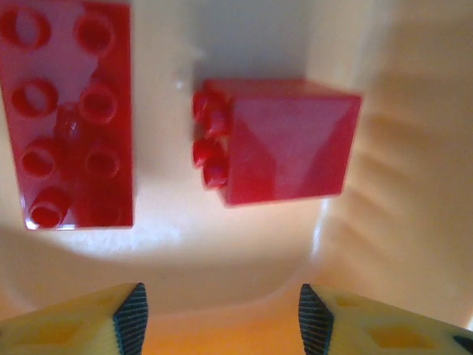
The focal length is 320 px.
**Question:** After a quarter turn counterclockwise, is the oblong red brick @ (x=65, y=107) above or below the square red brick @ (x=281, y=142)?
**Answer:** Below.

**Question:** If the photo were cut vertically halfway between the oblong red brick @ (x=65, y=107) and the square red brick @ (x=281, y=142), would the oblong red brick @ (x=65, y=107) be on the right or left piece?
**Answer:** Left.

